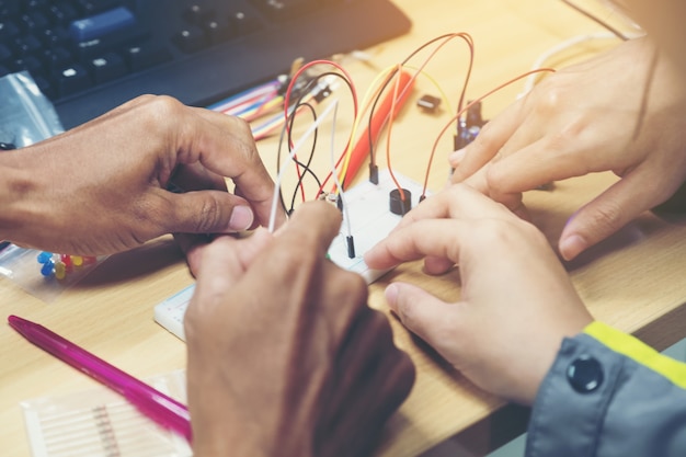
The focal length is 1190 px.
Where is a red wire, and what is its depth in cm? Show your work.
Location: (288, 103)
Edge pixels: (304, 201), (321, 59)
Apparent size = √((321 − 304)² + (201 − 59)²) = 143 px
True size ≈ 7.7 cm
Distance = focal length × true size / apparent size = 1190 × 7.7 / 143 = 64.1 cm
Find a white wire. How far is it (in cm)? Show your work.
Location: (338, 181)
Edge pixels: (333, 111), (349, 236)
Apparent size = √((349 − 333)² + (236 − 111)²) = 126 px
True size ≈ 6.4 cm
Distance = focal length × true size / apparent size = 1190 × 6.4 / 126 = 60.4 cm
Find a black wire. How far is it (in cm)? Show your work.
Location: (292, 121)
Edge pixels: (292, 209), (321, 73)
Apparent size = √((321 − 292)² + (209 − 73)²) = 139 px
True size ≈ 7.7 cm
Distance = focal length × true size / apparent size = 1190 × 7.7 / 139 = 65.9 cm
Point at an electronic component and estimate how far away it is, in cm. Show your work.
Location: (339, 251)
Edge pixels: (159, 323), (420, 192)
Apparent size = √((420 − 159)² + (323 − 192)²) = 292 px
True size ≈ 15.1 cm
Distance = focal length × true size / apparent size = 1190 × 15.1 / 292 = 61.5 cm
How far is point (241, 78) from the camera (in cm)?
70.0
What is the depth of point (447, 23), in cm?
75.8
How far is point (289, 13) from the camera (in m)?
0.731
